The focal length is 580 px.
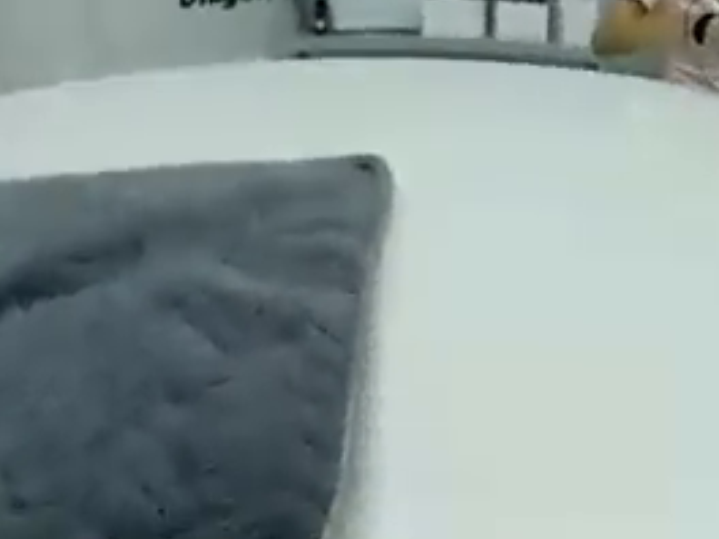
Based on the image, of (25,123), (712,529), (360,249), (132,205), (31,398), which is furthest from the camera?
(25,123)

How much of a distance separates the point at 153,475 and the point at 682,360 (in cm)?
18.9

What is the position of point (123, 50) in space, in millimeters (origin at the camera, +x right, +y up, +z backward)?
(-1120, 1107, -2538)

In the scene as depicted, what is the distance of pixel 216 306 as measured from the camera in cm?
21.7

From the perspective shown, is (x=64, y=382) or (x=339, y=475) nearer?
(x=339, y=475)

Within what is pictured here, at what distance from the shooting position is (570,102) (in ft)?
2.183

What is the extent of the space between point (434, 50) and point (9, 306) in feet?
7.014

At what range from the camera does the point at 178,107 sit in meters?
0.635

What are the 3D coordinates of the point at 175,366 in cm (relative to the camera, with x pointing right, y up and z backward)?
(-6.1, -3.2, -18.5)

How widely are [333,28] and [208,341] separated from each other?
2245 mm

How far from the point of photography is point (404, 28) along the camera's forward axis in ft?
7.261

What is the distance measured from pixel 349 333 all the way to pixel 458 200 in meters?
0.168

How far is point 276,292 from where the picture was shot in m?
0.226

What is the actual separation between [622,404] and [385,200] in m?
0.173

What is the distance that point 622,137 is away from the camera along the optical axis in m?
0.516

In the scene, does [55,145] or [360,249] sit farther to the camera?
[55,145]

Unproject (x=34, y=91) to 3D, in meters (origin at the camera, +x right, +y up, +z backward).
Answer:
(-0.638, 0.374, -0.990)

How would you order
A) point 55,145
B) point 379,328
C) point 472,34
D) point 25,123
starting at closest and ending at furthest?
point 379,328 < point 55,145 < point 25,123 < point 472,34

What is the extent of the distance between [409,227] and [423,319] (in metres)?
0.091

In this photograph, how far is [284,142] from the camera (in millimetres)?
463

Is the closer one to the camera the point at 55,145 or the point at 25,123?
the point at 55,145

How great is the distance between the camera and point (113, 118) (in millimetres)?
617

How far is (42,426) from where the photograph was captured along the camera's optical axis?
15.6 centimetres
